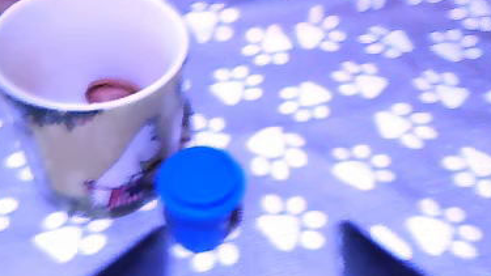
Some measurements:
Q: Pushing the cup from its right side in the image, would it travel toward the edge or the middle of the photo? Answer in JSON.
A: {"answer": "the edge"}
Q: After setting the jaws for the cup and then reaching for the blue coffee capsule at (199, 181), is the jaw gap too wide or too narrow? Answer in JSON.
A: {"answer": "too wide"}
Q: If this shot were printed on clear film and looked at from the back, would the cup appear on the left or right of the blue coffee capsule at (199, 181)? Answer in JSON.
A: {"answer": "right"}
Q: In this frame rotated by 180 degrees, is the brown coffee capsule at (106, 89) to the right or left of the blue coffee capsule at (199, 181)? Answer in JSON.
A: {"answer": "right"}
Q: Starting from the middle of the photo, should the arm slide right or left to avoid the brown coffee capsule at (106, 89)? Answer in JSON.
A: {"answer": "right"}
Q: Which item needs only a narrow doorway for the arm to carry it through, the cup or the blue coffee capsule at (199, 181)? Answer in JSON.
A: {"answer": "the blue coffee capsule"}
